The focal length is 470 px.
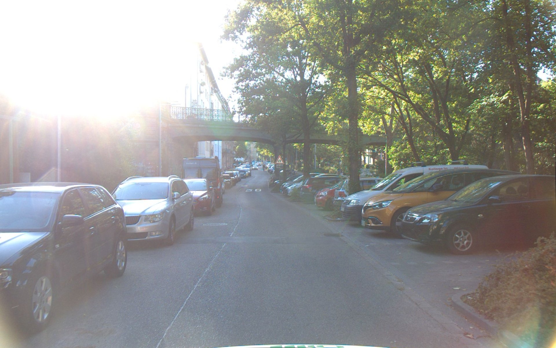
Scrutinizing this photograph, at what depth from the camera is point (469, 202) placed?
9.31 m

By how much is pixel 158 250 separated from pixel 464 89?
908 inches

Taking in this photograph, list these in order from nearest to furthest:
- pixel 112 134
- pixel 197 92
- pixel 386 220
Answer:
1. pixel 386 220
2. pixel 112 134
3. pixel 197 92

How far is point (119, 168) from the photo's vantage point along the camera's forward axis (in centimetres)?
2207

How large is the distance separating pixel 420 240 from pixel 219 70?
735 inches

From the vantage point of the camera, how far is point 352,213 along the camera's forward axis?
1427 centimetres

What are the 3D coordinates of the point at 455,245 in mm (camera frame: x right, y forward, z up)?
(3682, 9955, -1507)

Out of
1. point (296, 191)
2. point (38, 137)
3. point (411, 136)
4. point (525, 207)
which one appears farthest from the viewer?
point (411, 136)

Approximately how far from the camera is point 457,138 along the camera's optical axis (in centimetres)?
2739

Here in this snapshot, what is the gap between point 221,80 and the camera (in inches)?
1124

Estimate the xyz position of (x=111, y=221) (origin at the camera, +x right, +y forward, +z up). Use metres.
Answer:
(-2.48, 6.80, -0.70)

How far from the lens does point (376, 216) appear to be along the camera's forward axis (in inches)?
460

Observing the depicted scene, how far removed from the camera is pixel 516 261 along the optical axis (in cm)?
515

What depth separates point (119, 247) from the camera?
7040 millimetres

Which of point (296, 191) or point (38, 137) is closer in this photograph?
point (38, 137)

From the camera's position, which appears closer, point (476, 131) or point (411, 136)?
point (476, 131)

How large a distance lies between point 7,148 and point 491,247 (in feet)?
45.6

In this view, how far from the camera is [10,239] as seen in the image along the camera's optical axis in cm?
460

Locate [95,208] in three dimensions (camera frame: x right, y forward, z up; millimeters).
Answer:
(-2591, 6490, -491)

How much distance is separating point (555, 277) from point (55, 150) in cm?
1990

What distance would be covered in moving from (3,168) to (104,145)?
5.79 m

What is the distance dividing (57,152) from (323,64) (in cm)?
1181

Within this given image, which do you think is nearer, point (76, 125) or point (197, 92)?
point (76, 125)
